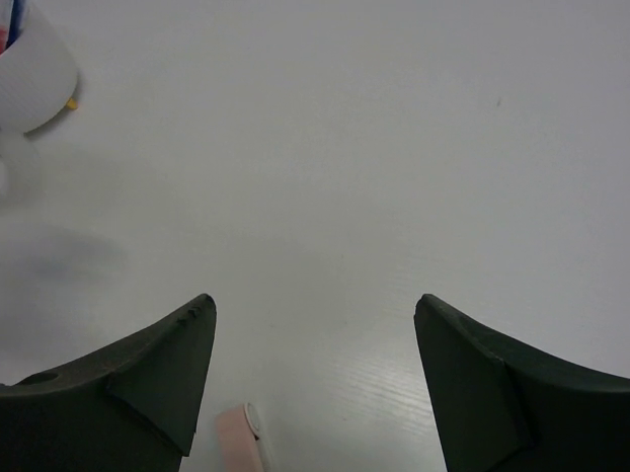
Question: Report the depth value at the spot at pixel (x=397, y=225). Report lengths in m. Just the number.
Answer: 0.357

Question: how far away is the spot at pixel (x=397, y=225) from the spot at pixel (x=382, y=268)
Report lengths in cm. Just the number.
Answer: 4.4

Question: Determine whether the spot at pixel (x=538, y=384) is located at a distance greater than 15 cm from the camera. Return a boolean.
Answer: false

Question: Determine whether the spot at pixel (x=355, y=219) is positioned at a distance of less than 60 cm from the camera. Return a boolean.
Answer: true

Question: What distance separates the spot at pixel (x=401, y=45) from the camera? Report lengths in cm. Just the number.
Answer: 45.4

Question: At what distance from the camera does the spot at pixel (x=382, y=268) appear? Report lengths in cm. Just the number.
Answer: 34.1

